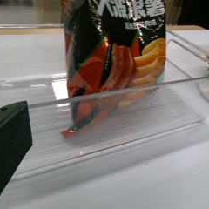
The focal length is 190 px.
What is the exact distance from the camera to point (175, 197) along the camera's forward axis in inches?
6.91

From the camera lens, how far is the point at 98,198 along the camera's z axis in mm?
168

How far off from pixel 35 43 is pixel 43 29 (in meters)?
0.02

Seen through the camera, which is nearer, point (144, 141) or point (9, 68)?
point (144, 141)

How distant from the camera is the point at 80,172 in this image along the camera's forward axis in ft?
0.60

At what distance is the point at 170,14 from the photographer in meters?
1.79

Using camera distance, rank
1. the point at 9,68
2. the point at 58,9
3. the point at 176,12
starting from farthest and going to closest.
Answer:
the point at 176,12 → the point at 58,9 → the point at 9,68

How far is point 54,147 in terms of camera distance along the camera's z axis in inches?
7.32

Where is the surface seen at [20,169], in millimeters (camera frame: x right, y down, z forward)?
(-80, 62, 179)

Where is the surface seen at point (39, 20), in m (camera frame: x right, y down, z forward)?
(-0.532, -0.690, 1.543)

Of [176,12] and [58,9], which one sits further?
[176,12]

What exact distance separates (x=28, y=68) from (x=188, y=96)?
0.22 meters

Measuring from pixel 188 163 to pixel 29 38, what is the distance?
245 millimetres

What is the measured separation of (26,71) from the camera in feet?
0.93

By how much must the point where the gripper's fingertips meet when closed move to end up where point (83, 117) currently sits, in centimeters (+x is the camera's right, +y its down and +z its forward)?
(-2.8, 0.9, 5.4)

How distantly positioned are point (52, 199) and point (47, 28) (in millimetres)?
201

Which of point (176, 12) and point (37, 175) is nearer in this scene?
point (37, 175)

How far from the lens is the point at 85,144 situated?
0.20 m

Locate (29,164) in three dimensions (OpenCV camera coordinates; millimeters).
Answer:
(-73, 58, 182)

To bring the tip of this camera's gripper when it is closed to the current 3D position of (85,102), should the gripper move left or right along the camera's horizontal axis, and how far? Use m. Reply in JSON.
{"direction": "left", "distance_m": 0.025}

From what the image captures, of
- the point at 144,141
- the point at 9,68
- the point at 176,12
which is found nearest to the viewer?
the point at 144,141

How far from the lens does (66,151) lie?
0.633ft

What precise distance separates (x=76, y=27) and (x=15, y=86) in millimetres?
137

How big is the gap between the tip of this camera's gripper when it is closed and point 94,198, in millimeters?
101

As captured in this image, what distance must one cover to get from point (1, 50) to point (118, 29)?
15.6cm

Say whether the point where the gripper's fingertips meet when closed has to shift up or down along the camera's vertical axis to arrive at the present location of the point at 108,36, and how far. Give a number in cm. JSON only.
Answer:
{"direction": "up", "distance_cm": 6.7}

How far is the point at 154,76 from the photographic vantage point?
212 millimetres
